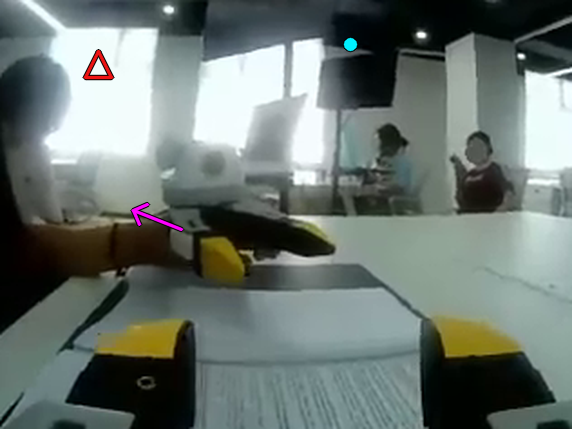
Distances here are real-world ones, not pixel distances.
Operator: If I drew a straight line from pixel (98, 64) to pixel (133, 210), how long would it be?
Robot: 6.4 ft
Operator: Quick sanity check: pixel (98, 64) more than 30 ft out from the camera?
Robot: No
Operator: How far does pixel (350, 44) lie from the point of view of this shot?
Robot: 15.0 ft
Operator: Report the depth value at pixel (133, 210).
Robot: 14.8 ft
